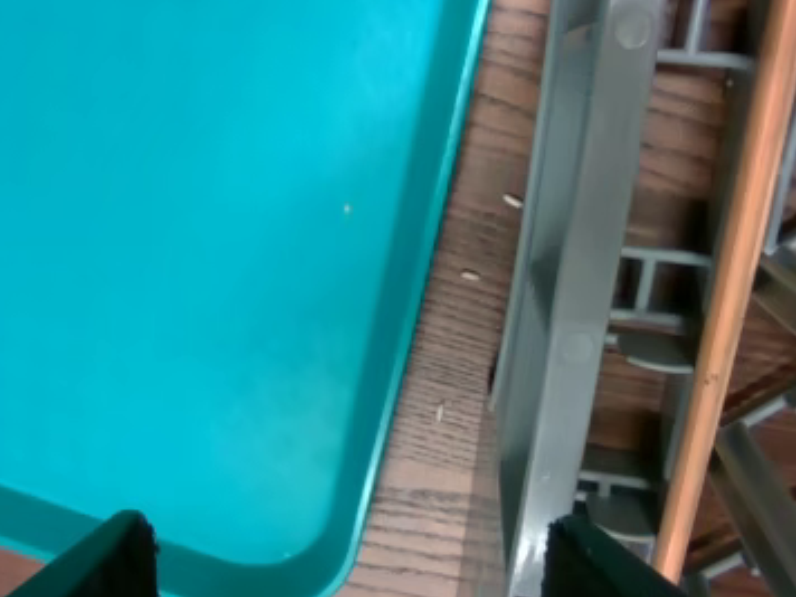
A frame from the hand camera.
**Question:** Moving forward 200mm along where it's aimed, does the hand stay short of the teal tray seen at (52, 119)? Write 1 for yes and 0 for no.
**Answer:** 0

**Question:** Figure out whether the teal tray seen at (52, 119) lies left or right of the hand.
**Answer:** Going by the photo, left.

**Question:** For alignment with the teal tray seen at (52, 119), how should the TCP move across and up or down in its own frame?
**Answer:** You'd move 100mm to the left and 22mm up.

